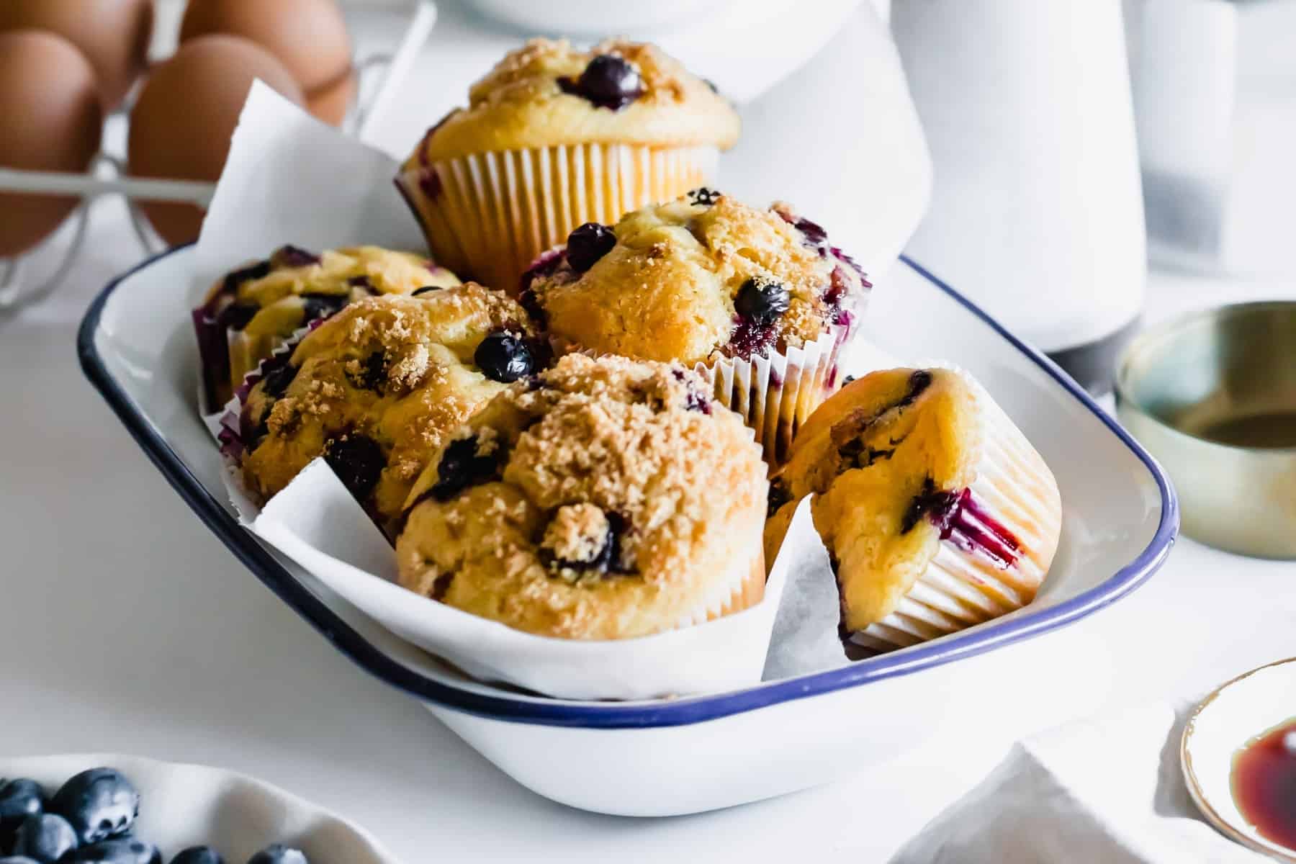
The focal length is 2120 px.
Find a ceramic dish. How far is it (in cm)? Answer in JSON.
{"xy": [716, 723], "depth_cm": 37.4}
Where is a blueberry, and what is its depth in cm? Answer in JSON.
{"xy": [97, 805], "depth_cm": 36.4}
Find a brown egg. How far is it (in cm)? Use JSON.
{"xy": [194, 118], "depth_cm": 60.1}
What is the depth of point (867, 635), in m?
0.409
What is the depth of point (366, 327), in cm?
45.7
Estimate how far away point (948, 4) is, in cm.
52.7
